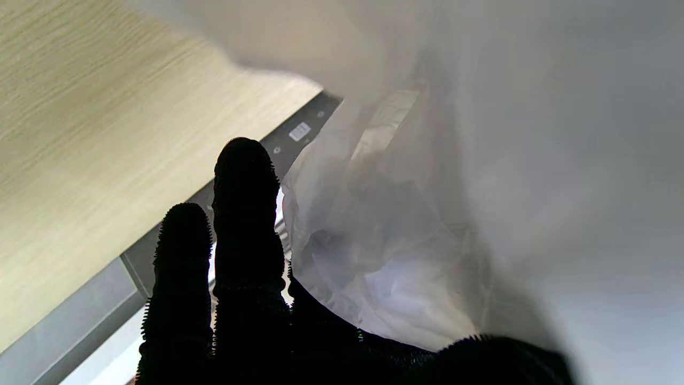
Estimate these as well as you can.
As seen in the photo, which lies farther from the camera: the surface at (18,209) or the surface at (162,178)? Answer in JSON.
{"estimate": "surface at (162,178)"}
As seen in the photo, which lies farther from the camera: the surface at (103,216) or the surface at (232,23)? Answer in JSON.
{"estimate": "surface at (103,216)"}
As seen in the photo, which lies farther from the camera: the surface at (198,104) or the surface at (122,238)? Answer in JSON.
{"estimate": "surface at (122,238)"}
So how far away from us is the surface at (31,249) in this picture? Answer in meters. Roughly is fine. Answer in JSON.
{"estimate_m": 0.24}
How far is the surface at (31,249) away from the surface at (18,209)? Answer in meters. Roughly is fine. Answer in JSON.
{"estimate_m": 0.06}
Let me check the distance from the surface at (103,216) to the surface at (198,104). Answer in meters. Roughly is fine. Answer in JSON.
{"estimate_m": 0.14}
